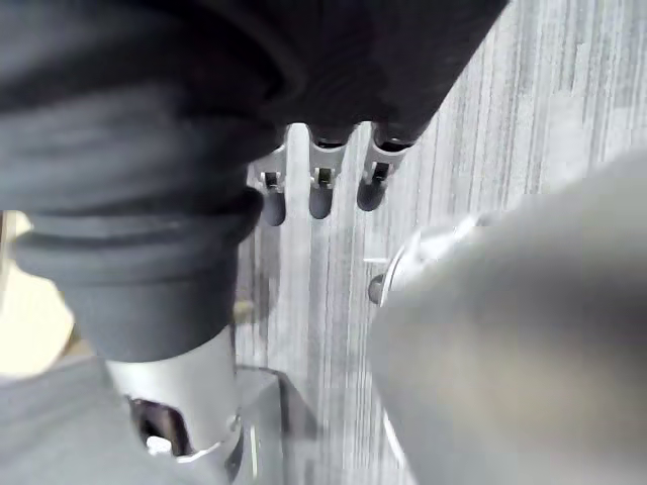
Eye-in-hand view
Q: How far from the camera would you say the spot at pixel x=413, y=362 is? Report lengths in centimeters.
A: 10.5 centimeters.
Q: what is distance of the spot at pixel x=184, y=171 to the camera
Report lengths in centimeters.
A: 4.2 centimeters.
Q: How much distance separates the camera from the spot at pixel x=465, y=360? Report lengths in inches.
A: 2.5 inches.
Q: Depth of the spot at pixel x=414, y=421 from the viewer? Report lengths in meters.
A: 0.102 meters.
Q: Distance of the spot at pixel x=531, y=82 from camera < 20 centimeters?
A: No.
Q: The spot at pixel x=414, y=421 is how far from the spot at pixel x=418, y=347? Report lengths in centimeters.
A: 2.4 centimeters.
